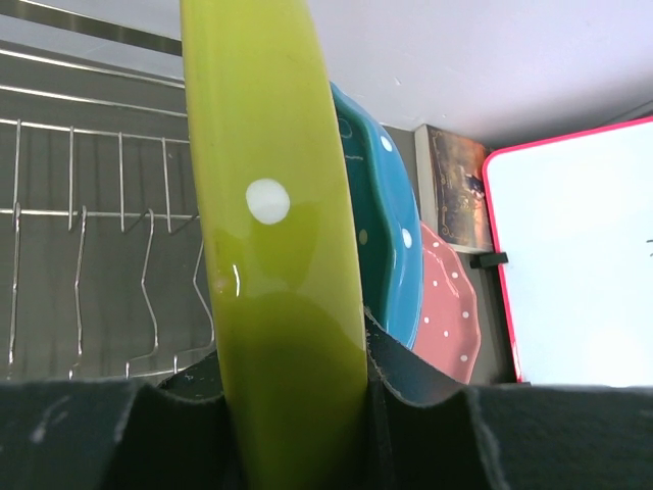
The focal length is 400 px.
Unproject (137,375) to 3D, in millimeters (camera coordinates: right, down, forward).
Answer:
(-131, 87, 274)

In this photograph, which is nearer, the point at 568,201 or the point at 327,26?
the point at 327,26

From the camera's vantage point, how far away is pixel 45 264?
263 mm

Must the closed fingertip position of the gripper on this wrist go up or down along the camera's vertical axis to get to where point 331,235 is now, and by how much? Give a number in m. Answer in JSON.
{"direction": "up", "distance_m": 0.023}

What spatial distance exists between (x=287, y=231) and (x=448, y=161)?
43.4cm

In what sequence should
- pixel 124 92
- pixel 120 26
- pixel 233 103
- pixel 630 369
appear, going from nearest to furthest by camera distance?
pixel 233 103
pixel 120 26
pixel 124 92
pixel 630 369

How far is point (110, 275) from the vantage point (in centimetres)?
28.1

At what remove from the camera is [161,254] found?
30.1 centimetres

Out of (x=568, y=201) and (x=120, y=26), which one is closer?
(x=120, y=26)

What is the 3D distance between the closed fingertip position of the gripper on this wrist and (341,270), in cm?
7.6

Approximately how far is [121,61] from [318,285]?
0.333 m

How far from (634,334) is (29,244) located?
0.537m

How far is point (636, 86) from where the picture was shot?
1.417 ft

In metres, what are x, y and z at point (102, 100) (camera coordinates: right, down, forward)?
(-0.173, -0.114, 0.306)

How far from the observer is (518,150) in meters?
0.472

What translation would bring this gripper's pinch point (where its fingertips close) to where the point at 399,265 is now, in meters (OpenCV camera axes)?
(0.031, -0.014, 0.002)

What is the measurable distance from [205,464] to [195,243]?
27.8cm

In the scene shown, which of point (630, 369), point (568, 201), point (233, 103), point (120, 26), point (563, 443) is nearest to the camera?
point (563, 443)

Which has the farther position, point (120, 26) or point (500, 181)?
point (500, 181)

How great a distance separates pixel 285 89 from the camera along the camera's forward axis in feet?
0.237

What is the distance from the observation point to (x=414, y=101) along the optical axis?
1.389 ft

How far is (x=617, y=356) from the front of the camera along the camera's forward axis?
406 millimetres

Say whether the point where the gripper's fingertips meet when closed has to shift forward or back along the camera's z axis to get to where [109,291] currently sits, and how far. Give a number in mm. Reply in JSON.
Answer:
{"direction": "forward", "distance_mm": 129}

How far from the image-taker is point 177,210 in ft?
1.034

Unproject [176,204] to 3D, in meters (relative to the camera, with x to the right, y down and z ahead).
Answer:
(-0.119, -0.035, 0.316)

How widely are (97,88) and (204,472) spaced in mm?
336
